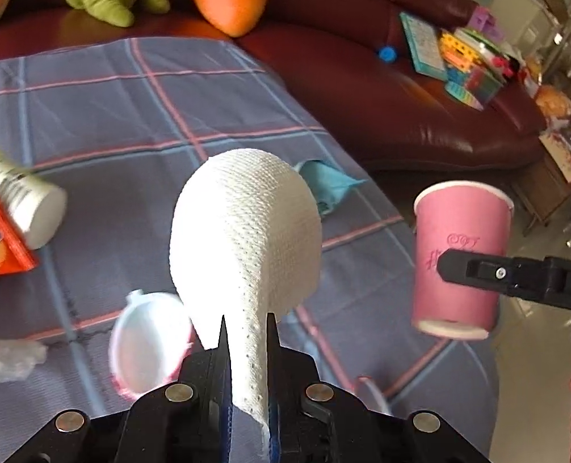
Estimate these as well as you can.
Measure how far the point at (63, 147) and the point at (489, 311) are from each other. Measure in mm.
I'd say 380 mm.
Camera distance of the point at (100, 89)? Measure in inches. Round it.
Roughly 14 in from the viewpoint.
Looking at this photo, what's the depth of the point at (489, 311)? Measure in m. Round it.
0.18 m.
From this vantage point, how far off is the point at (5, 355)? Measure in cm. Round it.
Somewhere near 15 cm.
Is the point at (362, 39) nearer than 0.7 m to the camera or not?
no
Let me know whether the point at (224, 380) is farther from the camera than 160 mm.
no
